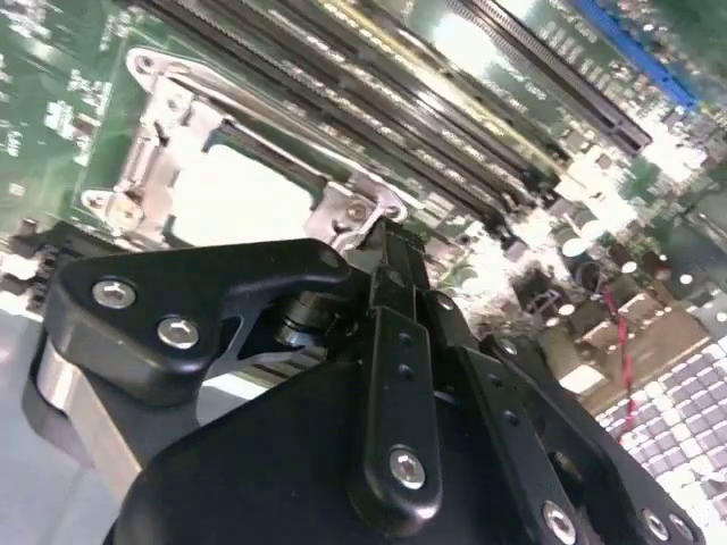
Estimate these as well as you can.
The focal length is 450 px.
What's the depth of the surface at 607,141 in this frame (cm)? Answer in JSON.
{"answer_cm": 16}
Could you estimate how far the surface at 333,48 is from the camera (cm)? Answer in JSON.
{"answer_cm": 13}
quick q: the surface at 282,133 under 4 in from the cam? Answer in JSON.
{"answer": false}
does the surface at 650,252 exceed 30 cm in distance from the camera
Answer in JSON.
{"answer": false}
